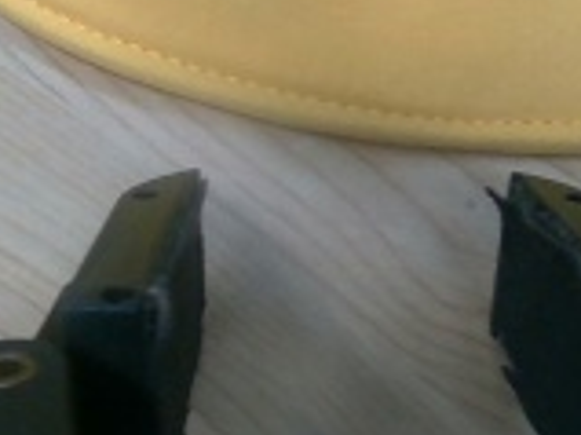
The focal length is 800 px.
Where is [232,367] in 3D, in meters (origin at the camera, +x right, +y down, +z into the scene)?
(-0.008, 0.020, 0.109)

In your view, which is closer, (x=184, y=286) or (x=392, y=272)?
(x=184, y=286)

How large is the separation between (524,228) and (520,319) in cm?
1.0

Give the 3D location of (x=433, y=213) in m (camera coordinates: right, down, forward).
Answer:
(0.021, -0.001, 0.118)

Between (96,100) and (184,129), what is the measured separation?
0.015 m

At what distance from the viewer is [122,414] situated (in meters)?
0.072

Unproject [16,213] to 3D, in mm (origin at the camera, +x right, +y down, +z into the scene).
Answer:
(-41, -1, 117)

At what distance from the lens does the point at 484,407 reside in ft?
0.353

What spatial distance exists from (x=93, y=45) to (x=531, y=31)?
0.217 ft

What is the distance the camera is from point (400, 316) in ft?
0.367

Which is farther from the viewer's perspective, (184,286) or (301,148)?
(301,148)

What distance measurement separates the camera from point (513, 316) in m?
0.099

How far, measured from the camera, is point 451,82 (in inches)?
4.61

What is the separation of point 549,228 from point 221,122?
0.186 feet

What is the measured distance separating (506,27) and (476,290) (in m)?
0.038

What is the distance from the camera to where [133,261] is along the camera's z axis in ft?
0.250

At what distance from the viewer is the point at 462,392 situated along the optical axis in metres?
0.108

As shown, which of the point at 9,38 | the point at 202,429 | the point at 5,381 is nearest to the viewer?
the point at 5,381

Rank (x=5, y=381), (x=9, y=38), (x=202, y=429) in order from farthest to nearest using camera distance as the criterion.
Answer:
(x=9, y=38) > (x=202, y=429) > (x=5, y=381)

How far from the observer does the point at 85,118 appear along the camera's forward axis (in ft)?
0.403

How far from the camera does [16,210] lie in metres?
0.117

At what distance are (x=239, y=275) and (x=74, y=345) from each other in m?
0.046

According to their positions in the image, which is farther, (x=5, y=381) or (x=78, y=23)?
(x=78, y=23)
